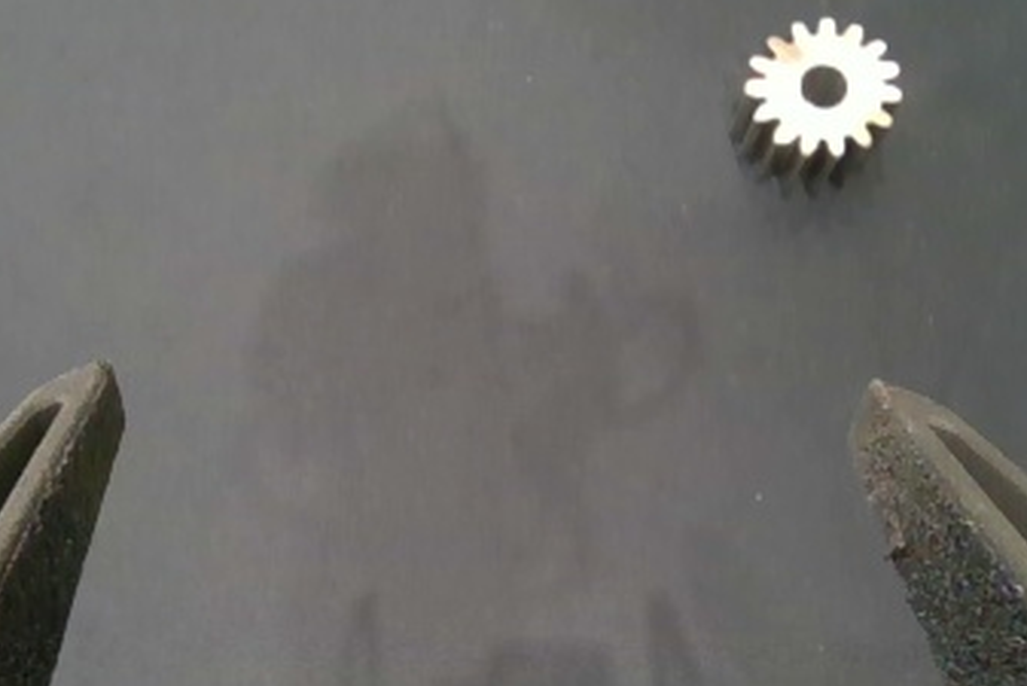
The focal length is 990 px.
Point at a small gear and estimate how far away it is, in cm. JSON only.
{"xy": [815, 105], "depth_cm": 34.8}
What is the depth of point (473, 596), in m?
0.347
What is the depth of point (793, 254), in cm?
35.5
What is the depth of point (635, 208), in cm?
36.4
